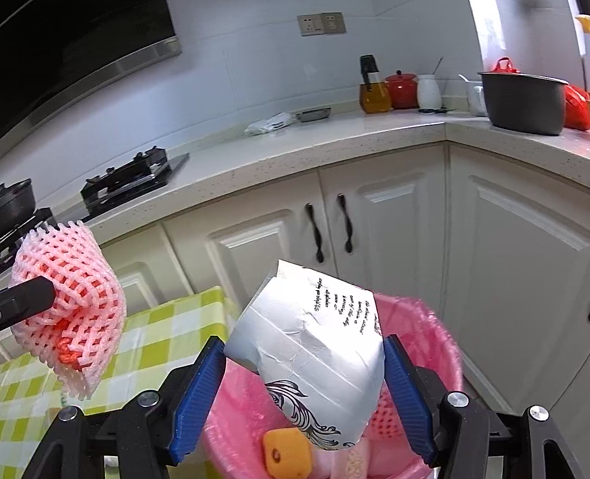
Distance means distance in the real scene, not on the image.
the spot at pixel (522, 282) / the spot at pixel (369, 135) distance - 16.0 inches
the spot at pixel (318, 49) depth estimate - 36.5 inches
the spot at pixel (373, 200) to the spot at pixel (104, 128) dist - 37.6 inches
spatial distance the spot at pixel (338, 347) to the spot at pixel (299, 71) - 42.4 inches
